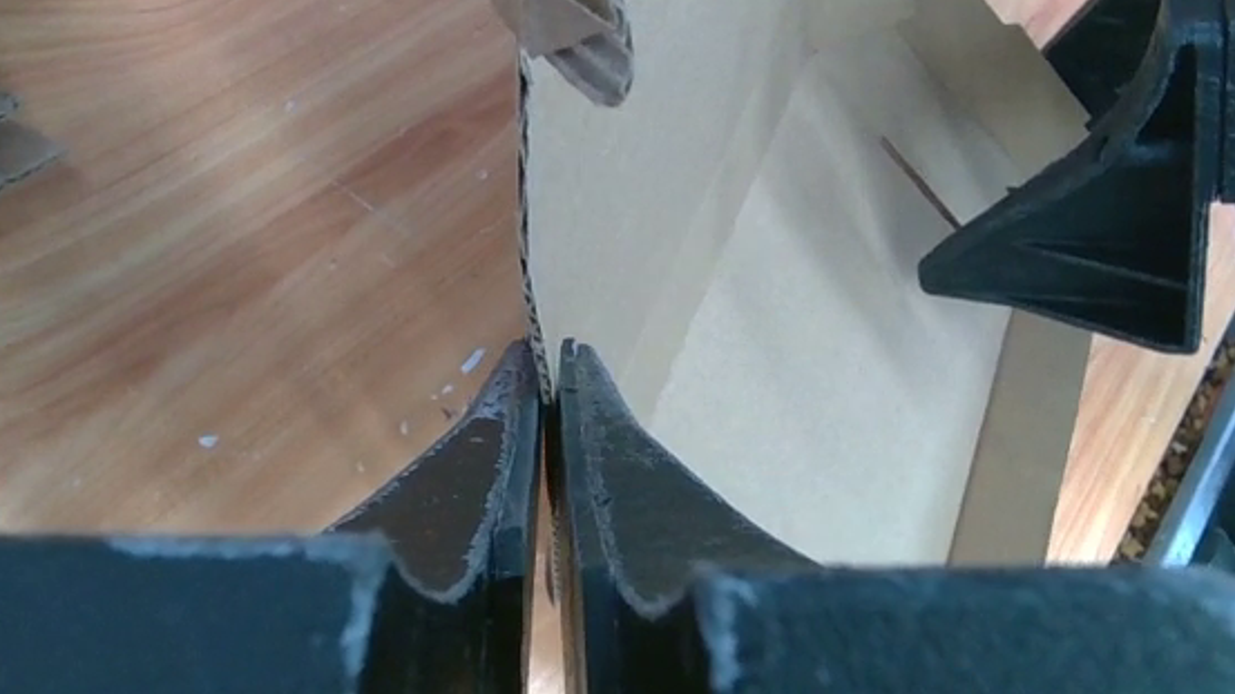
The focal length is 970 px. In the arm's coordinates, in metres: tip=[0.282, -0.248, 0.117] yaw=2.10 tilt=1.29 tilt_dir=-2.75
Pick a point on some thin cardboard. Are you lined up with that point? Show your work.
Thin cardboard: pixel (789, 384)
Where the gripper would land if it went straight down: (365, 456)
Gap right in the image ≈ 0.128 m
Gap up in the image ≈ 0.031 m
Image right, in the arm's axes = (cos(yaw), sin(yaw)) = (cos(2.10), sin(2.10)) = (-0.505, 0.863)
Image up, in the arm's axes = (-sin(yaw), cos(yaw)) = (-0.863, -0.505)
Move = gap right × image right + gap up × image up = 0.128 × (-0.505, 0.863) + 0.031 × (-0.863, -0.505) = (-0.091, 0.095) m
Target = tip + move = (0.282, -0.248) + (-0.091, 0.095) = (0.191, -0.153) m
Distance to move = √((-0.091)² + 0.095²) = 0.132 m
Lined up (within 0.02 m)? 0.132 ≥ 0.02, so no
